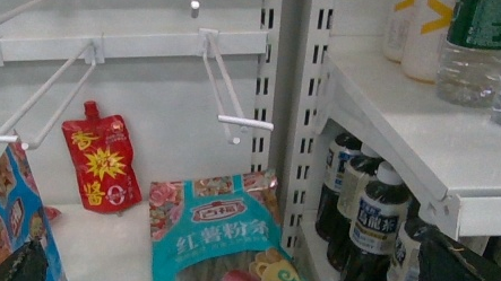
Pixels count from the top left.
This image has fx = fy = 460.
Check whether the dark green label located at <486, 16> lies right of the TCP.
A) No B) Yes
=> B
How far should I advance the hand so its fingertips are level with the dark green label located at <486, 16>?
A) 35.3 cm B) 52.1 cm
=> A
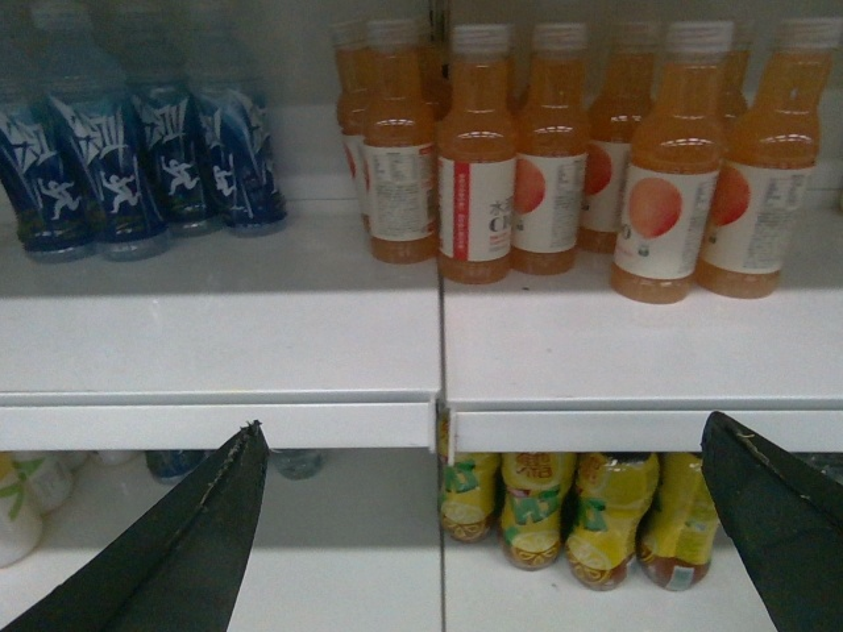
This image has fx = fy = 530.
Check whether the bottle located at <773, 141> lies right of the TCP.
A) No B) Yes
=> B
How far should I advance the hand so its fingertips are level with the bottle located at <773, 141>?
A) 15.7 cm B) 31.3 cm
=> B
